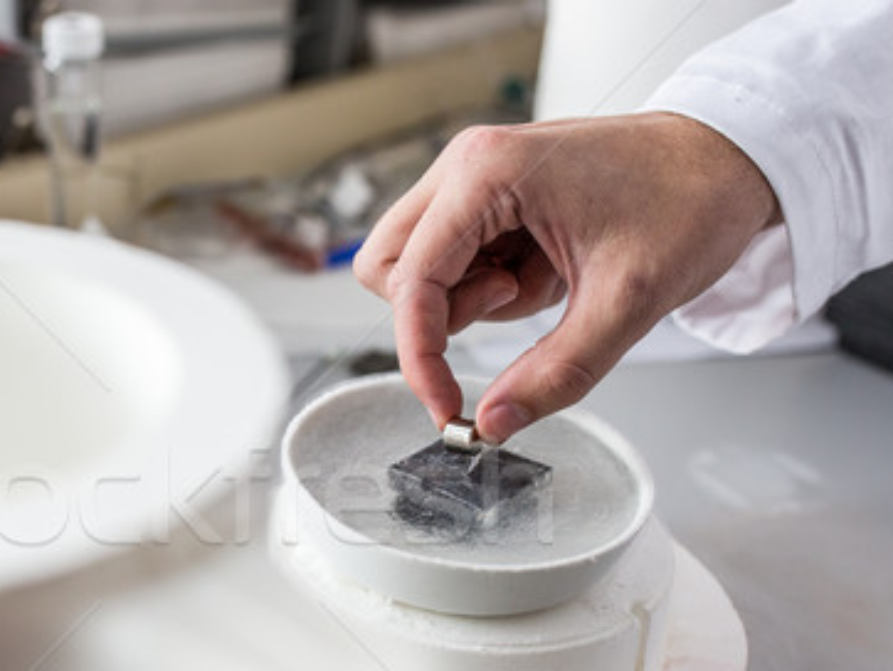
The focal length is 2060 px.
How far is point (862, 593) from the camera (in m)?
0.828
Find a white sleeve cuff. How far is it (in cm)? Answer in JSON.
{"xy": [775, 250], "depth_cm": 84.2}
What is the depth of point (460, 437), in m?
0.724
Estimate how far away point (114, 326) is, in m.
0.499
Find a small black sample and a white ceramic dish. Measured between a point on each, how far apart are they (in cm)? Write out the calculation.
Small black sample: pixel (465, 487), depth ≈ 71.7 cm
White ceramic dish: pixel (472, 563), depth ≈ 68.4 cm
Difference across the image ≈ 2.6 cm
Depth difference = 71.7 - 68.4 = 3.3 cm
Total distance = √(difference across the image² + depth difference²) = √(2.6² + 3.3²) = 4.2 cm
